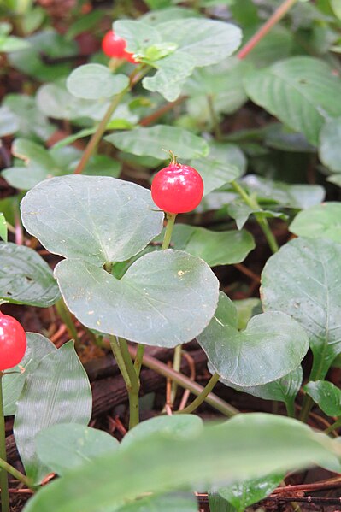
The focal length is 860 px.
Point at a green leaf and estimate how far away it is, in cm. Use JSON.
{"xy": [144, 297], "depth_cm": 15.7}
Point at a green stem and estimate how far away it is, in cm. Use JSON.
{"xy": [108, 116], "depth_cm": 22.7}
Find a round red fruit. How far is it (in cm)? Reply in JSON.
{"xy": [177, 188], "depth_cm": 16.0}
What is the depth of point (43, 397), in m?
0.161
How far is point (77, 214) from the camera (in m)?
0.172
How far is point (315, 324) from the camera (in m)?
0.185
